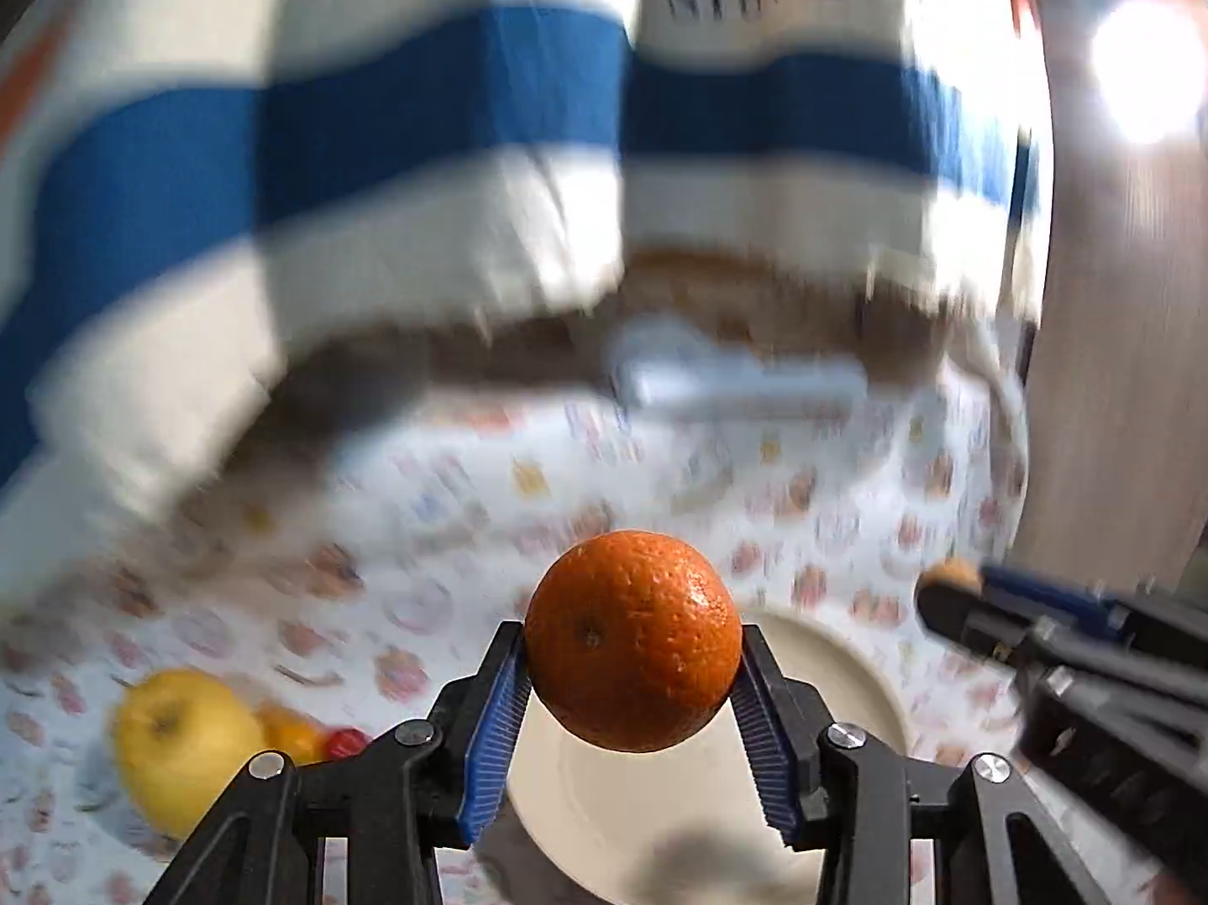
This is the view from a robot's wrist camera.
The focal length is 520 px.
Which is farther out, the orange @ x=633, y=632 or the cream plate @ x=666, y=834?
the cream plate
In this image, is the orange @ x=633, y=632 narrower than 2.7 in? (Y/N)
Y
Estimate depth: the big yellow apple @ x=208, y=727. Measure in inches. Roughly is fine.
about 6 in
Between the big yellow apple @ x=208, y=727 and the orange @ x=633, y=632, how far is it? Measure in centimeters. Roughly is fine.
about 20 cm
